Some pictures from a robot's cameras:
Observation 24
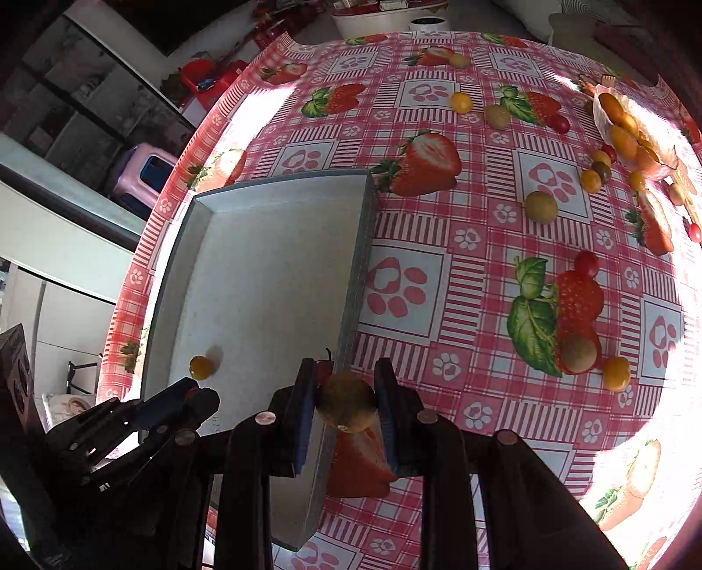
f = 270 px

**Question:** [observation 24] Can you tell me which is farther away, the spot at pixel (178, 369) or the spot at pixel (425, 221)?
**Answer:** spot at pixel (178, 369)

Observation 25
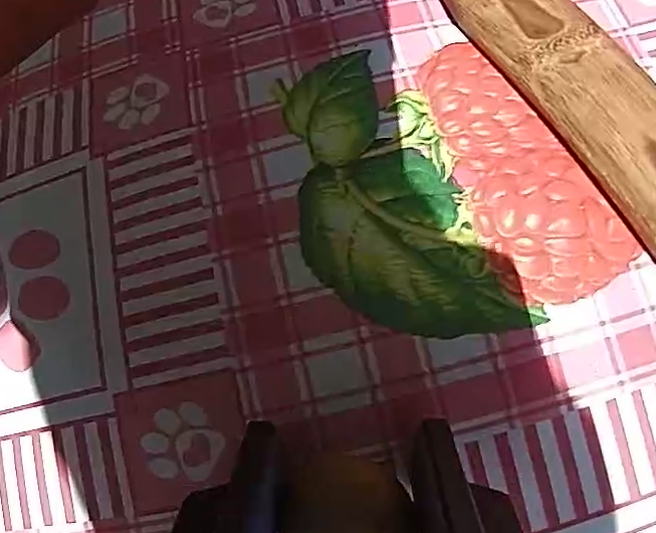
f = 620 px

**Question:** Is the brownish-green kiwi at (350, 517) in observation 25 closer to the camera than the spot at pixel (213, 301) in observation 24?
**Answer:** Yes

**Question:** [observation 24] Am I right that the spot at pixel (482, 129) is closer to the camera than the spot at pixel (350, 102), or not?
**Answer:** Yes

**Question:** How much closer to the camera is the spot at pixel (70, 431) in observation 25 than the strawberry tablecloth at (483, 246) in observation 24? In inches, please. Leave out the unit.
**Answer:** 1.6

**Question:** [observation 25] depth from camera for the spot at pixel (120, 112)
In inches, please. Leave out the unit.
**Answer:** 6.5

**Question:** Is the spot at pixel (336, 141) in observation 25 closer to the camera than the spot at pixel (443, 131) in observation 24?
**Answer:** Yes

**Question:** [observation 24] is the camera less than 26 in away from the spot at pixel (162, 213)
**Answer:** Yes

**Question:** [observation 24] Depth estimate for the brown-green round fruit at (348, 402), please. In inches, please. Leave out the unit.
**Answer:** 4.1

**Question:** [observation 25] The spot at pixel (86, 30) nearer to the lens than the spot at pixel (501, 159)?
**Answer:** No

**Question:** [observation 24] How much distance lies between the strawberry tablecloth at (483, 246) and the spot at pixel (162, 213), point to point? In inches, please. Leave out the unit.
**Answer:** 13.6

